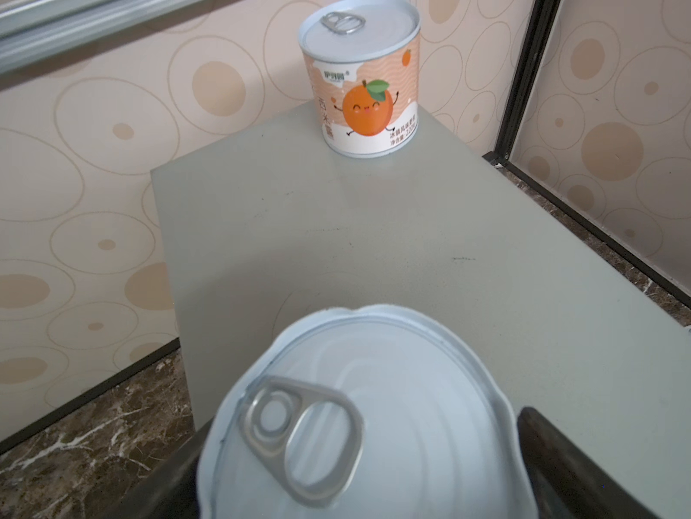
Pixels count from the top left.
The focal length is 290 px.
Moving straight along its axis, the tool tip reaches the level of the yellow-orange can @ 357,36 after 15 centimetres.
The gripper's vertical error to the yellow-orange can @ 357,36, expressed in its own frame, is 12 centimetres up.
